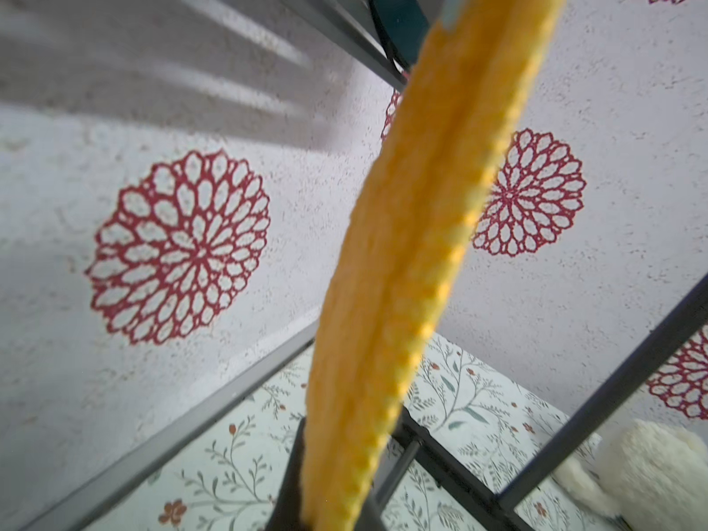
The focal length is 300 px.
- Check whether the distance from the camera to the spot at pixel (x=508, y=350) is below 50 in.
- yes
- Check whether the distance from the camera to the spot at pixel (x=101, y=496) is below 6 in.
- no
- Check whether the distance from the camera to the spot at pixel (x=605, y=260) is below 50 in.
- yes
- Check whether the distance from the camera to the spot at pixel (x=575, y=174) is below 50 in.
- yes
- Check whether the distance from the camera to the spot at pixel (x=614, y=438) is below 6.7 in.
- no
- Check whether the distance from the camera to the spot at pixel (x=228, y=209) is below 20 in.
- yes
